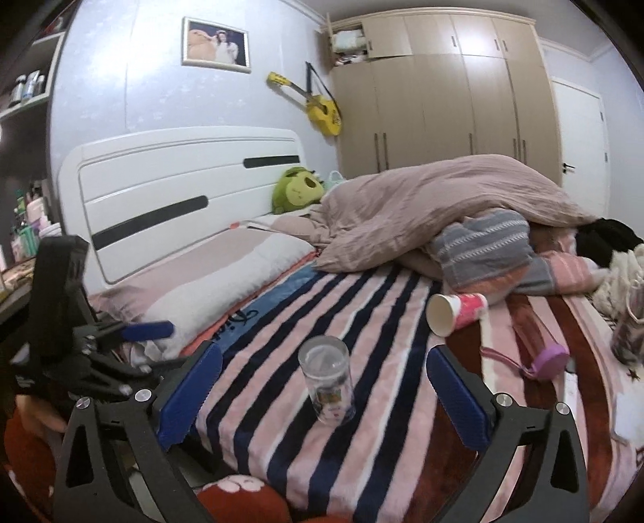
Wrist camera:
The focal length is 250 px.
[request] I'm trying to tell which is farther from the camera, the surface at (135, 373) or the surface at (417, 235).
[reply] the surface at (417, 235)
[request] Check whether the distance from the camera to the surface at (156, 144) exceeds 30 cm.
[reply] yes
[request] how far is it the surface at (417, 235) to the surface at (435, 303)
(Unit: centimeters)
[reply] 26.2 cm
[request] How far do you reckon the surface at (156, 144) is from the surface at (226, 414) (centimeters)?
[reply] 95.2 cm
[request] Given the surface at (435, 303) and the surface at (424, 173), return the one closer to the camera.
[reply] the surface at (435, 303)
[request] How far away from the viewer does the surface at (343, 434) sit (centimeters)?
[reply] 29.4 cm
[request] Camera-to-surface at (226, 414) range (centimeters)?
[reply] 33.8 cm
